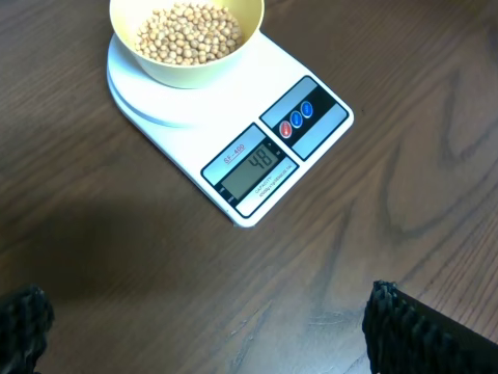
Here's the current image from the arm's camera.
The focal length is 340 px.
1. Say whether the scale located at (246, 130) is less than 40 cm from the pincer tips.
yes
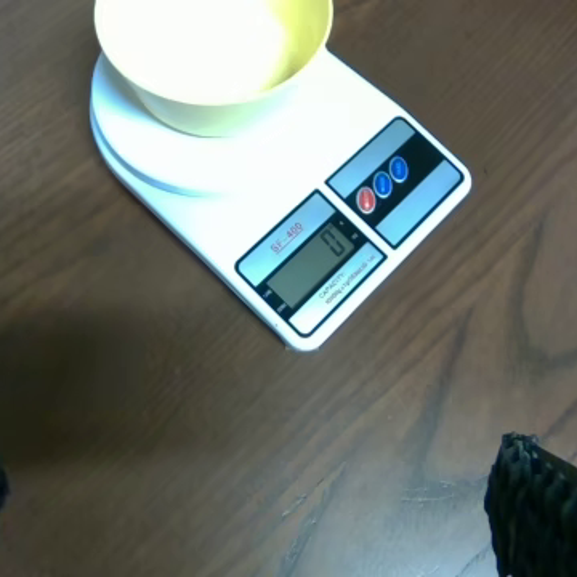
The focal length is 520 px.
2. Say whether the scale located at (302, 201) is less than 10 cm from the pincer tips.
no
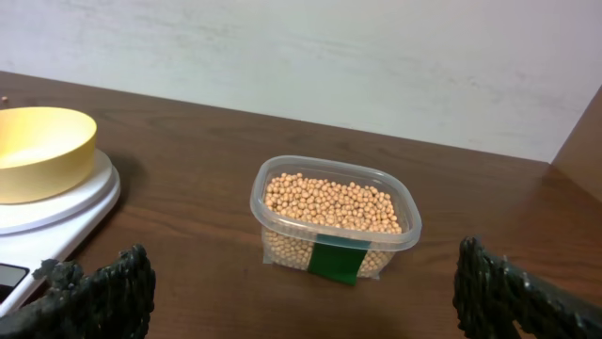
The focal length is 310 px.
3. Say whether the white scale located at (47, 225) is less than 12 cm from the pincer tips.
no
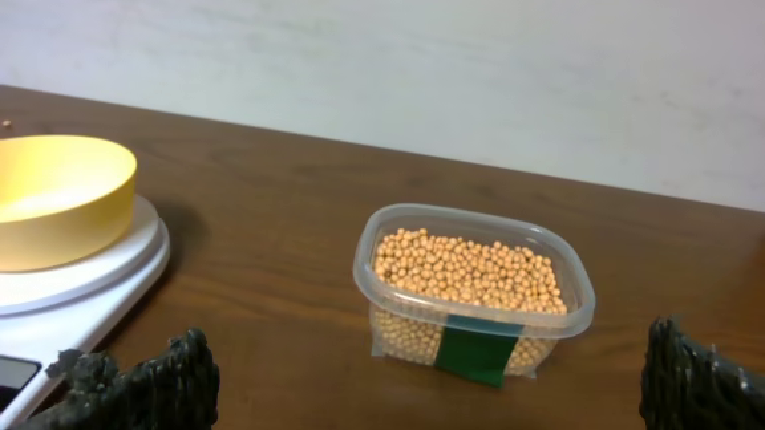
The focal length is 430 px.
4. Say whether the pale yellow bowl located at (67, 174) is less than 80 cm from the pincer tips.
yes
